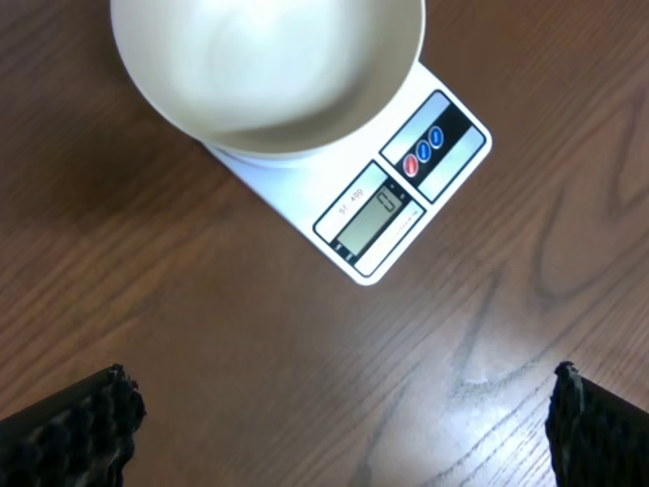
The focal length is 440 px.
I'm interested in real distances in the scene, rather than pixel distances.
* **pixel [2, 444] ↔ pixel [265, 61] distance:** 27.6 cm.
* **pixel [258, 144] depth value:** 27.4 cm.
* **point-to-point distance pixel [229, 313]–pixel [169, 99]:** 15.2 cm.
